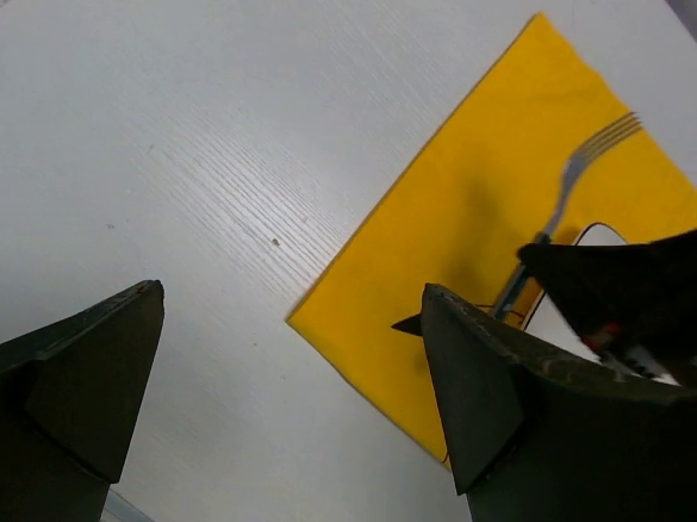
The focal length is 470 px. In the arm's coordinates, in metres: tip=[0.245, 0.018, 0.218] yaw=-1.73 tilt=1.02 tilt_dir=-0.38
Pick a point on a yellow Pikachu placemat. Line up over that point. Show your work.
Yellow Pikachu placemat: pixel (473, 199)
Going straight down, the gripper lands at: (207, 287)
Offset right in the image ≈ 0.228 m
Offset up in the image ≈ 0.078 m
Image right, in the arm's axes = (cos(yaw), sin(yaw)) = (cos(-1.73), sin(-1.73)) = (-0.159, -0.987)
Image up, in the arm's axes = (-sin(yaw), cos(yaw)) = (0.987, -0.159)
Move = offset right * image right + offset up * image up = 0.228 * (-0.159, -0.987) + 0.078 * (0.987, -0.159) = (0.041, -0.237) m
Target = tip + move = (0.245, 0.018) + (0.041, -0.237) = (0.286, -0.219) m
Length of the move = sqrt(0.041^2 + (-0.237)^2) = 0.241 m
Already lined up (within 0.02 m)? 0.241 >= 0.02, so no
